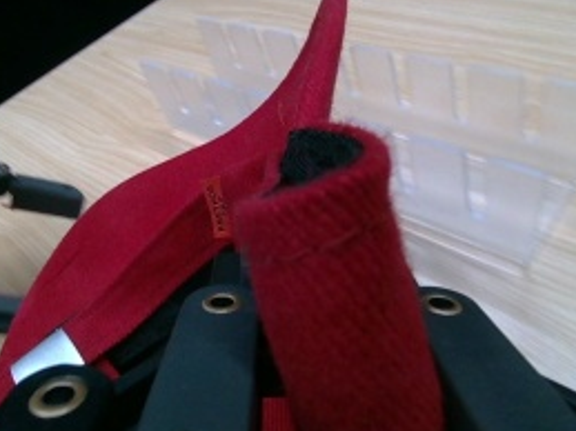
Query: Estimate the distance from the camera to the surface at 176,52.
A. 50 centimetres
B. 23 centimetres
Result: A. 50 centimetres
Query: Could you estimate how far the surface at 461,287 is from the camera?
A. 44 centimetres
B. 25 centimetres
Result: B. 25 centimetres
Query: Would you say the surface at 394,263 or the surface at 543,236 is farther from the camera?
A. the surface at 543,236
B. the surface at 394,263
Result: A. the surface at 543,236
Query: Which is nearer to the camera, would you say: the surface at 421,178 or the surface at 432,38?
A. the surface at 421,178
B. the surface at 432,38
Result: A. the surface at 421,178
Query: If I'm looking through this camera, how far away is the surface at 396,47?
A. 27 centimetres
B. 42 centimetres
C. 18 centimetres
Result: B. 42 centimetres
